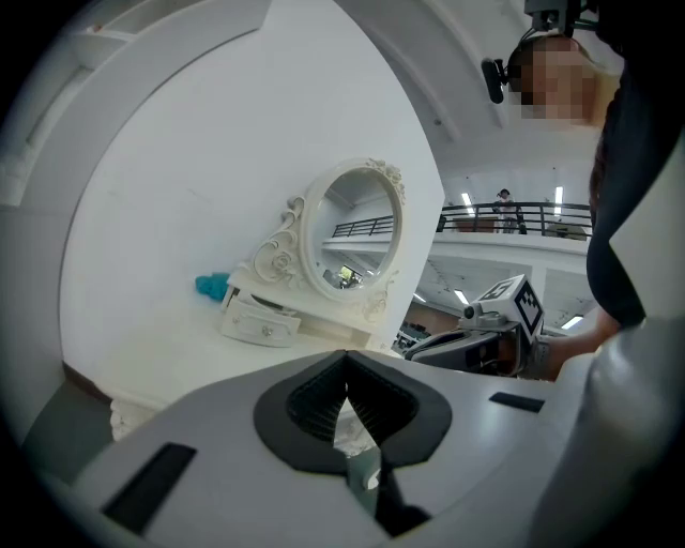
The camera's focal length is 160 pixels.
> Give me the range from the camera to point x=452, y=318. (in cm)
I'd say 444.9 centimetres.
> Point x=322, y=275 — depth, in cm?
Roughly 67.4 centimetres from the viewpoint.
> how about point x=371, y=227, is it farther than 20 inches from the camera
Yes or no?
yes
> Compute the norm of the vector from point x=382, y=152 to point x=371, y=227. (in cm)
Around 42.8 centimetres, point to point.
